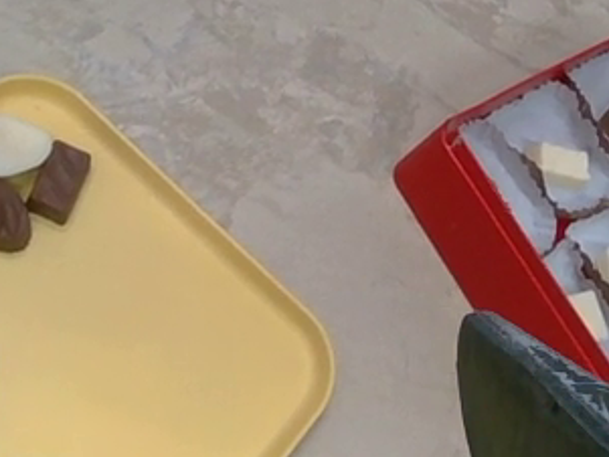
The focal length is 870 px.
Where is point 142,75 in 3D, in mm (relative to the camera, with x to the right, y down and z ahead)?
(-85, -80, 449)

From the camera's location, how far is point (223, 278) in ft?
1.389

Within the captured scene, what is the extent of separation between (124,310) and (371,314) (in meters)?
0.127

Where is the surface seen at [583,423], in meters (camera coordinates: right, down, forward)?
(0.030, 0.021, 0.096)

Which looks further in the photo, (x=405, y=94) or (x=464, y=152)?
(x=405, y=94)

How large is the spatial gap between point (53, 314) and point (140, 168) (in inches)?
3.23

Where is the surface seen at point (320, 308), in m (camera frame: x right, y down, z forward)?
(0.007, 0.040, 0.442)

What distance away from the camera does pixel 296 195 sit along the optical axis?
1.503 feet

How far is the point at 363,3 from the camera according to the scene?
51.9 centimetres

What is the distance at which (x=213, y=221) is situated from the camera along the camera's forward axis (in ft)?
1.383

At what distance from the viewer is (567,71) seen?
53.5cm

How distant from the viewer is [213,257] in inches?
16.74

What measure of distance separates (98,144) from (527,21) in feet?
0.977

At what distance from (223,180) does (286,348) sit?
3.59 inches

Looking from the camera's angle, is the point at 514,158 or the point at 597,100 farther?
the point at 597,100

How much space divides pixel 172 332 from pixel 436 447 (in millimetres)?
143

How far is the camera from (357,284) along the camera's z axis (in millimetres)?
453

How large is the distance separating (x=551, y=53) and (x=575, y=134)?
6.9 centimetres

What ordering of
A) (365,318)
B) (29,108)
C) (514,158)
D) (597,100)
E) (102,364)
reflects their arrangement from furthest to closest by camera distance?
(597,100), (514,158), (365,318), (29,108), (102,364)

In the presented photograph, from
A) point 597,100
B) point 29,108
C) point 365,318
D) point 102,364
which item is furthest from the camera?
point 597,100

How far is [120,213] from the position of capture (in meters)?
0.415

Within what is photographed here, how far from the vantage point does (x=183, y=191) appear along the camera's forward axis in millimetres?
420

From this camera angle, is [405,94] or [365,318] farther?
[405,94]
